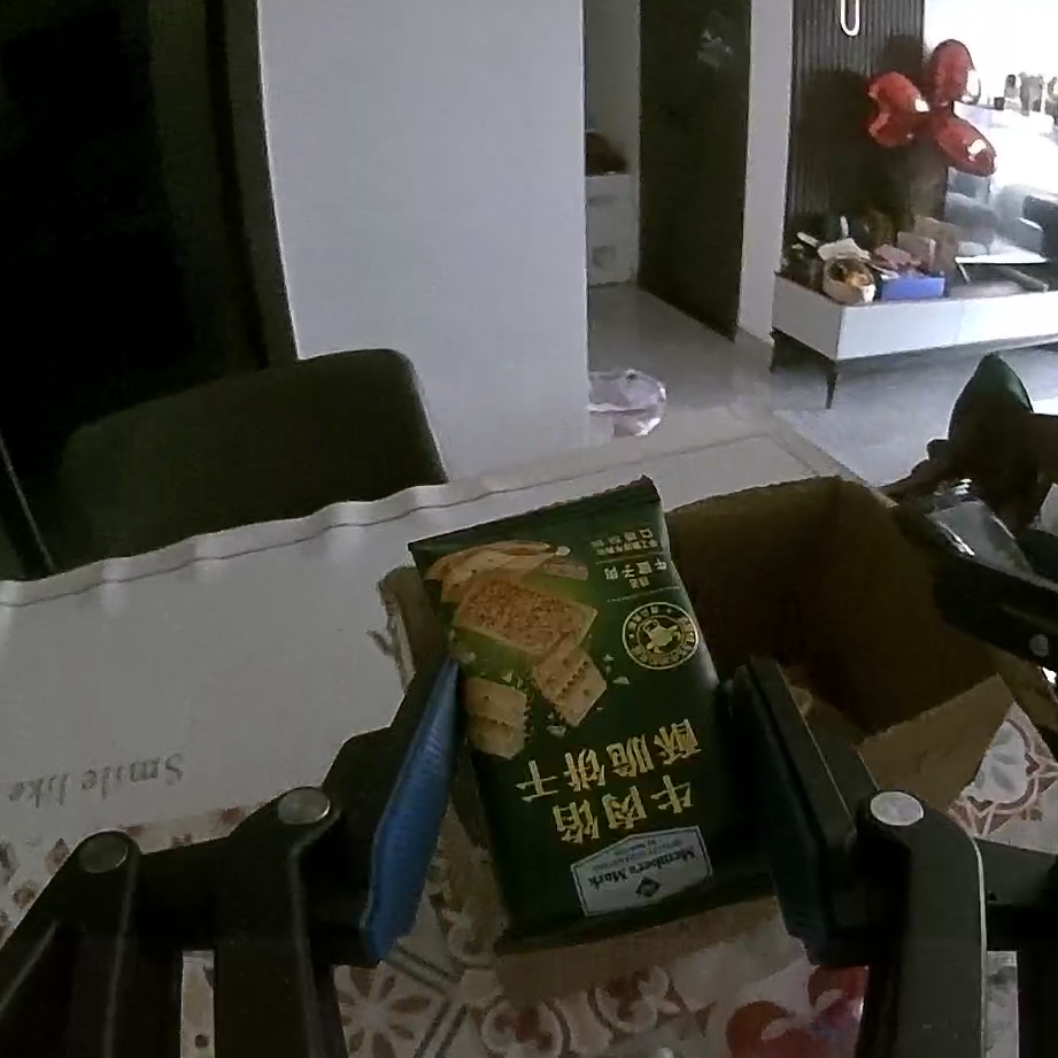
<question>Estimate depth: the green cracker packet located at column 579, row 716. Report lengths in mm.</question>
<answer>approximately 110 millimeters</answer>
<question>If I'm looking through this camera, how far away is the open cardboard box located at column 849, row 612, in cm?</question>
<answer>approximately 36.0 centimeters</answer>
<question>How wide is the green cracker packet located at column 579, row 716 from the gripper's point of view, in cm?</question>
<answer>approximately 4.2 centimeters</answer>
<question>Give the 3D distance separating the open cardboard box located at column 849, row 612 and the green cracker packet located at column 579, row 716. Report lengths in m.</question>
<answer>approximately 0.288 meters</answer>
